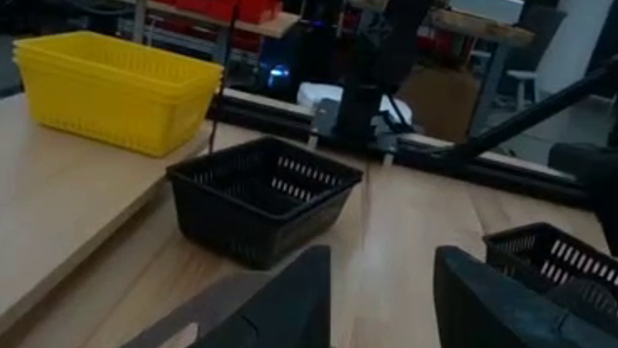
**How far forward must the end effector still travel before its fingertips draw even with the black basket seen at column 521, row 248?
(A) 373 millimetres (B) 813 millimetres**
A

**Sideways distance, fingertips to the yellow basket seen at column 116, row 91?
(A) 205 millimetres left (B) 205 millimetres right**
A

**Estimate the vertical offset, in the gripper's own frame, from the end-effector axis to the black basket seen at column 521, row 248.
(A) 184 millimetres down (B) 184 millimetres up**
A

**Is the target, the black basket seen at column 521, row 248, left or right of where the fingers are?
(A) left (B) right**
B

